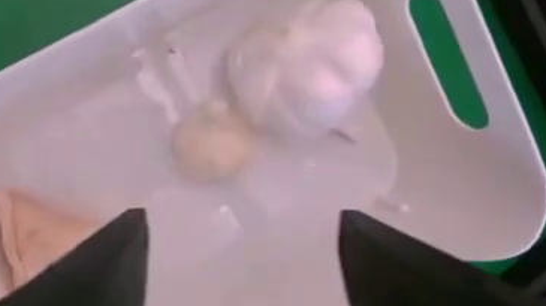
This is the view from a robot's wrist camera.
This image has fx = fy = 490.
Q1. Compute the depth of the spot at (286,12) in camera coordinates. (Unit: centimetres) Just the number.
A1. 19.5

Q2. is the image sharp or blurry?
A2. It's blurry, with soft edges and little fine detail.

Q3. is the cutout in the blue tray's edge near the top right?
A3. There's a cutout at the top right, but the tray is white, not blue.

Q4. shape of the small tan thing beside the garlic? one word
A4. round

